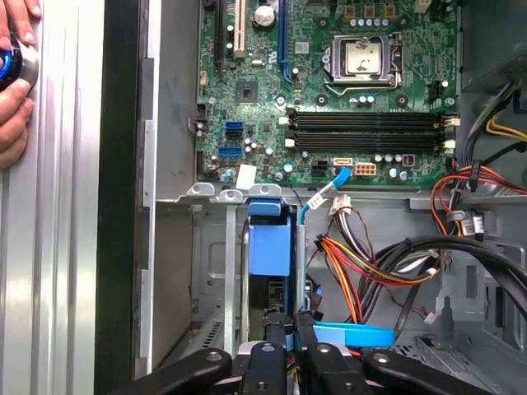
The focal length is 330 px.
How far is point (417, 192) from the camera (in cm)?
31.5
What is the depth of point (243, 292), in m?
0.18
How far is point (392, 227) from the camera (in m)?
0.32
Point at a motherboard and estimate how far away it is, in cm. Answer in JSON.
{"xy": [315, 86], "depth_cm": 31.4}
